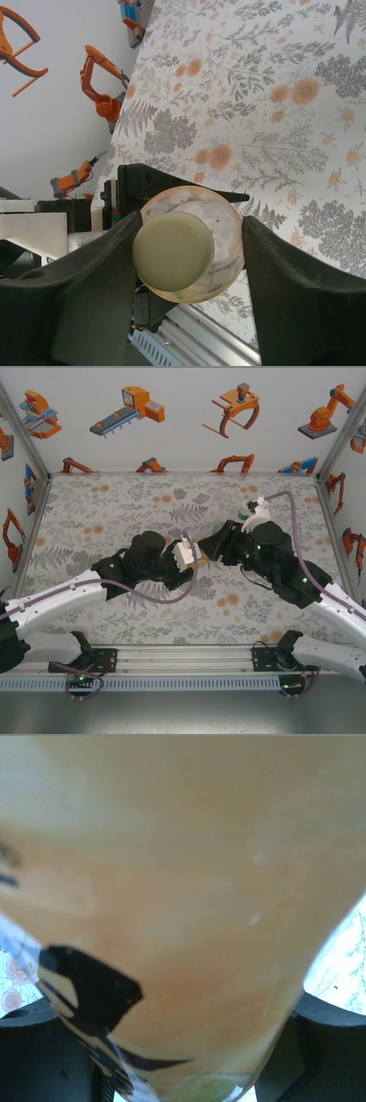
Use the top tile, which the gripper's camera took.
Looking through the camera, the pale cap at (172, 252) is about 11.2 cm away.
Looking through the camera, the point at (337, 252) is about 36.8 cm away.
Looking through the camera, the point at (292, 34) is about 47.8 cm away.
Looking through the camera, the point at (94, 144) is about 83.3 cm away.
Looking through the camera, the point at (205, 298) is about 14.7 cm away.
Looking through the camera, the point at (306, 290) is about 6.2 cm away.
